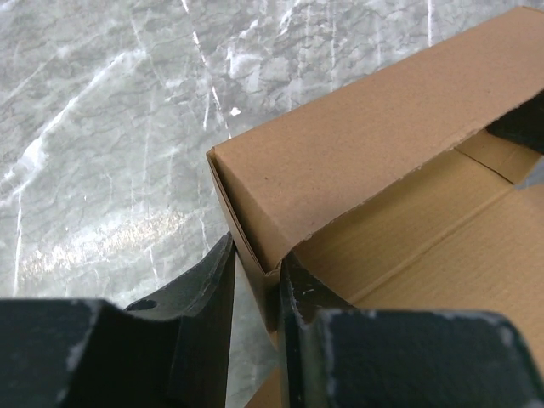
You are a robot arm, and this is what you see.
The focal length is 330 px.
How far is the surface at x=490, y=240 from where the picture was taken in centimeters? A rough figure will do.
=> 21 cm.
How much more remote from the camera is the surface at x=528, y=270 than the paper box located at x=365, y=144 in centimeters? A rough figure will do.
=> 8 cm.
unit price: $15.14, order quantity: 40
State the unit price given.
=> The unit price is $15.14.
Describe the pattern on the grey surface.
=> It has a mottled, marble-like pattern with pale streaks.
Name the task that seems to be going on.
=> Folding or handling a cardboard box
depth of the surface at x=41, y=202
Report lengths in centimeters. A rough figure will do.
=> 19 cm.
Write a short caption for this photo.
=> Gripper at a cardboard box's edge
